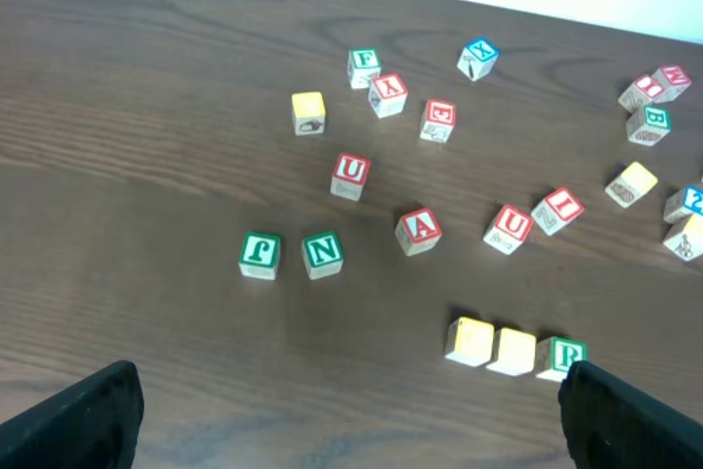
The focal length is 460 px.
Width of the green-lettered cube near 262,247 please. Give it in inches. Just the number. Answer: 1.3
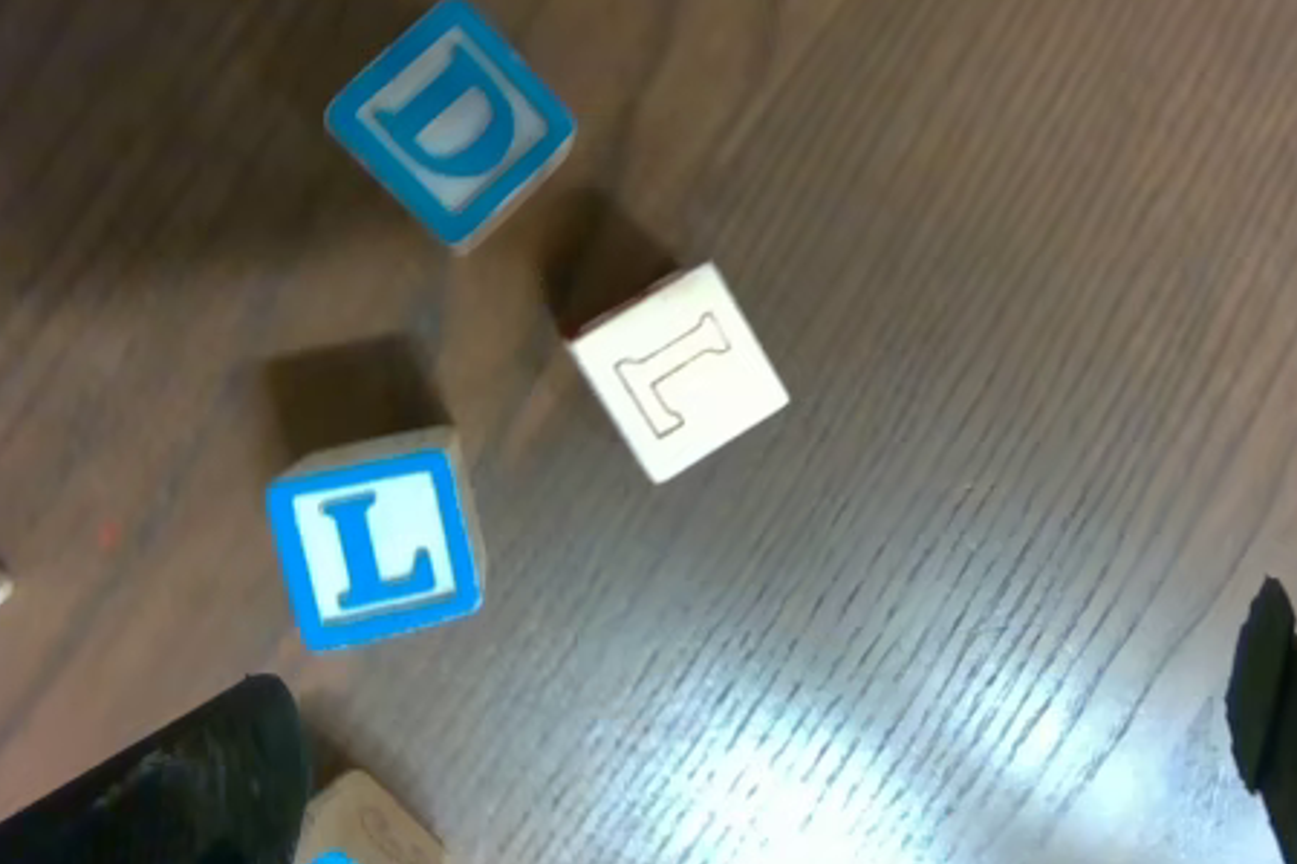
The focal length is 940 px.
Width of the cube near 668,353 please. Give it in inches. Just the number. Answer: 1.2
